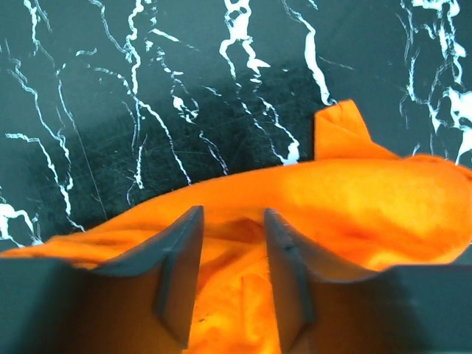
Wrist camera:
**How far from the tips of my gripper is the orange cloth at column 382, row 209? [inches]**
3.2 in

